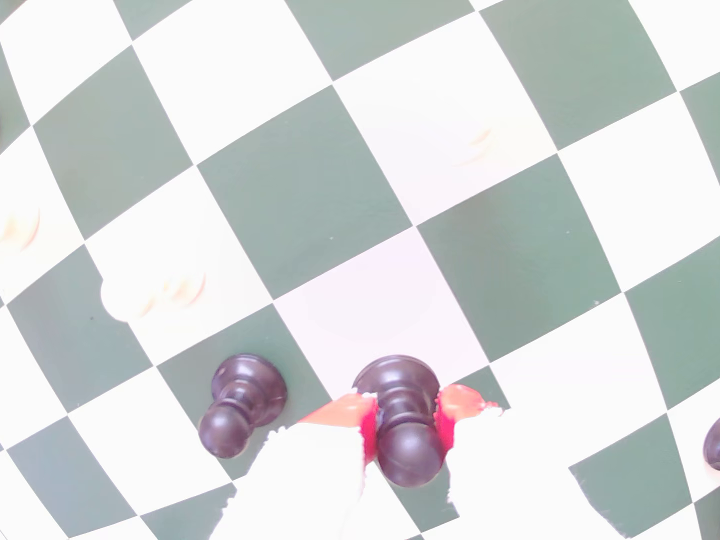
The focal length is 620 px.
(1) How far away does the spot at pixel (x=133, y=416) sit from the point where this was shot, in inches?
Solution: 6.0 in.
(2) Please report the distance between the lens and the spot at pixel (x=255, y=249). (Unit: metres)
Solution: 0.142 m.
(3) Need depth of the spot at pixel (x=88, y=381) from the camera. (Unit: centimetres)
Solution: 15.3 cm.
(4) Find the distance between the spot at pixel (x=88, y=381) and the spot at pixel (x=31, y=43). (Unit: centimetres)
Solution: 9.7 cm.
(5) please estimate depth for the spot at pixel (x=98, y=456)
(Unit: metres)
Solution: 0.157 m.
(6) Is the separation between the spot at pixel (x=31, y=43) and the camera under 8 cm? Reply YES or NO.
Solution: NO.
